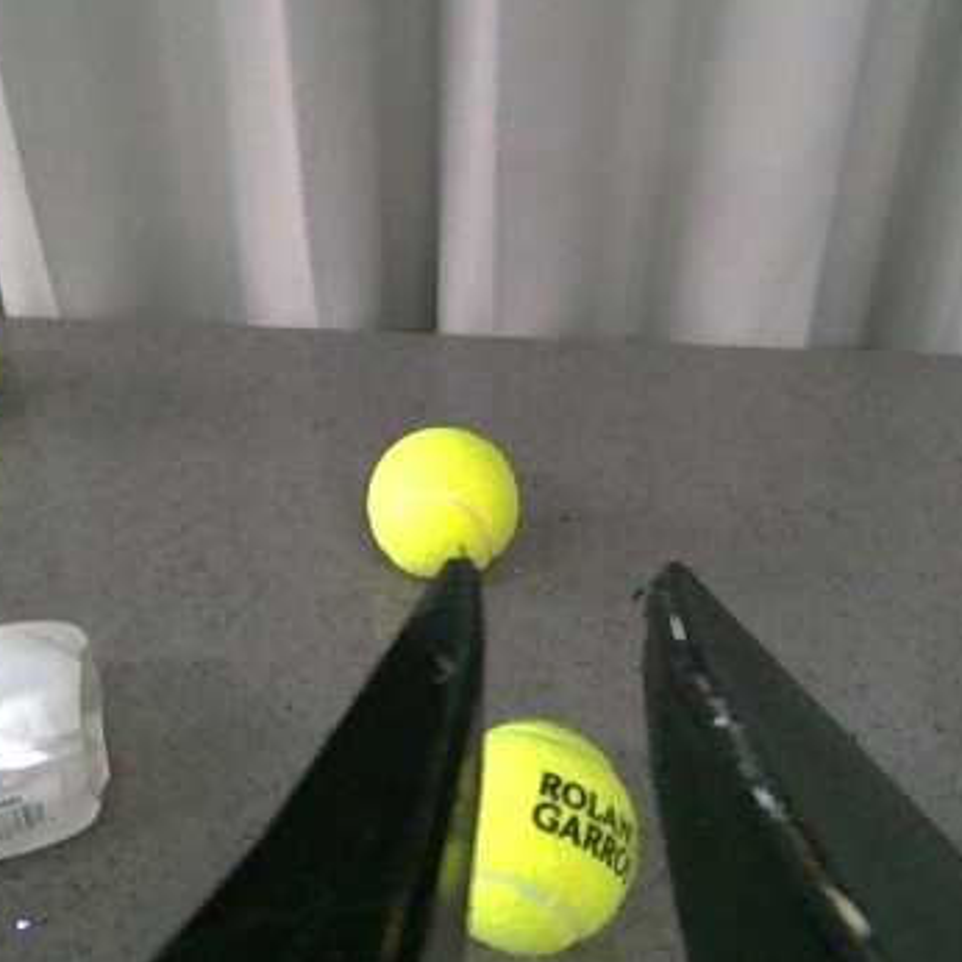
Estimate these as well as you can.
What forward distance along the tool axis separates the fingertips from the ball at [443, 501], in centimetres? 29.7
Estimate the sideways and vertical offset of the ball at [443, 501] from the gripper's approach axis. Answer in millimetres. 11 to the left, 225 down
